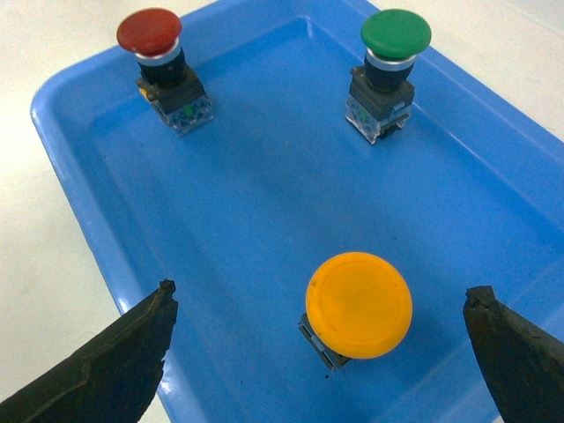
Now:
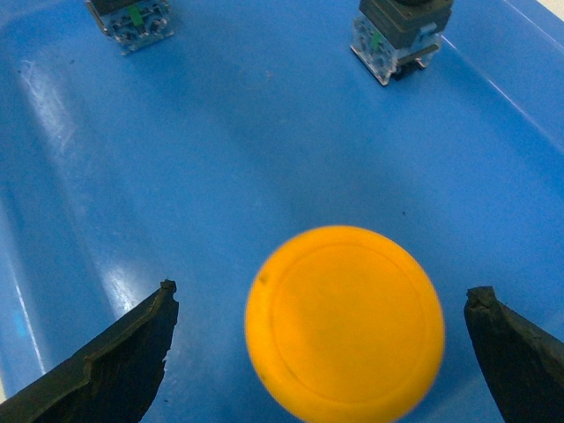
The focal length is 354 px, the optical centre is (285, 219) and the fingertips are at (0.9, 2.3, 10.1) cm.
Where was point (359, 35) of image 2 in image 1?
[350, 109]
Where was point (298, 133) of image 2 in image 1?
[313, 185]
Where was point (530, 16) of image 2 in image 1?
[470, 90]
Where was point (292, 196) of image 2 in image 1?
[313, 232]
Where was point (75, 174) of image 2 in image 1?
[155, 228]
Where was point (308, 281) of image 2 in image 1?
[338, 283]
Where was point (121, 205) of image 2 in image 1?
[191, 249]
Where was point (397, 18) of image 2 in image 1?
[377, 102]
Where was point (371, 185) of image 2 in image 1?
[370, 219]
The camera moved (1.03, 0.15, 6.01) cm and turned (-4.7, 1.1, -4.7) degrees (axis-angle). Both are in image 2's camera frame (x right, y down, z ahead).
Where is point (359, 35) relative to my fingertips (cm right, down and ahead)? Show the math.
Match in image 1: (350, 109)
Lens distortion: small
Corrected for the turn = (350, 109) rotated by (4.7, -1.1, 4.7) degrees = (355, 82)
Shift in y = 82 - 35 = 47 px
Pixels from centre = 82 - 219 = -137 px
Depth = (focal length * move down - pixels from centre * move ahead) / shift = (354 * 0.15 - (-137) * 6.01) / 47 = (53.1 - (-823.37)) / 47 = 876.47 / 47 = 18.6 cm
Right of the camera = (x - centre x) * depth / focal length = (359 - 285) * 18.6 / 354 = 3.9 cm
Down from the camera = (y - centre y) * depth / focal length = (35 - 219) * 18.6 / 354 = -9.7 cm
From the fingertips = (right, down, depth) - fingertips = (3.9, -9.7, 18.6) - (0.9, 2.3, 10.1) = (3.0, -12.0, 8.5) cm
If I closed now, would that point be between the fingertips? no
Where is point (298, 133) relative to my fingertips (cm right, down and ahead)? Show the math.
Match in image 1: (313, 185)
Lens distortion: small
Corrected for the turn = (313, 185) rotated by (4.7, -1.1, 4.7) degrees = (310, 158)
Shift in y = 158 - 133 = 25 px
Pixels from centre = 158 - 219 = -61 px
Depth = (focal length * move down - pixels from centre * move ahead) / shift = (354 * 0.15 - (-61) * 6.01) / 25 = (53.1 - (-366.61)) / 25 = 419.71 / 25 = 16.8 cm
Right of the camera = (x - centre x) * depth / focal length = (298 - 285) * 16.8 / 354 = 0.6 cm
Down from the camera = (y - centre y) * depth / focal length = (133 - 219) * 16.8 / 354 = -4.1 cm
From the fingertips = (right, down, depth) - fingertips = (0.6, -4.1, 16.8) - (0.9, 2.3, 10.1) = (-0.3, -6.4, 6.7) cm
If I closed now, would that point be between the fingertips? no
